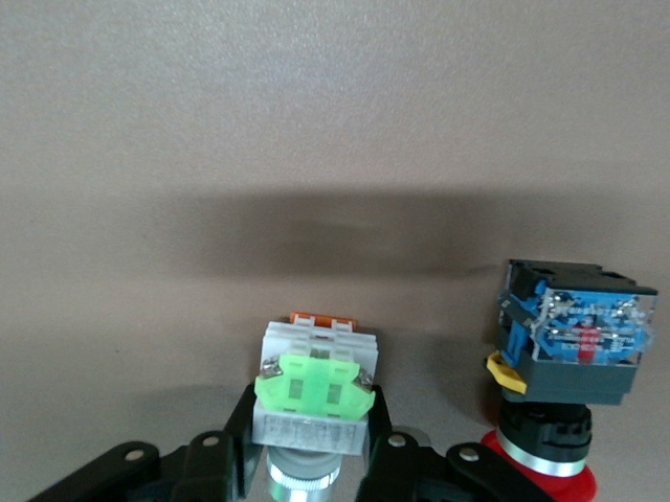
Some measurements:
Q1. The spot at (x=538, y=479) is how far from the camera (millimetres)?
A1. 139

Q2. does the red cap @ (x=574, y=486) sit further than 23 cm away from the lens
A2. nope

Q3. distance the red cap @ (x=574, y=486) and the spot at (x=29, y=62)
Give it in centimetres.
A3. 22.3

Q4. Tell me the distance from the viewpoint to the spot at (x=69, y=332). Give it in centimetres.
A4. 14.8

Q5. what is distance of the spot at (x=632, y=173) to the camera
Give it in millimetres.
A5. 134

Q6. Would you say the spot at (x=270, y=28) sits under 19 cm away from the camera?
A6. yep

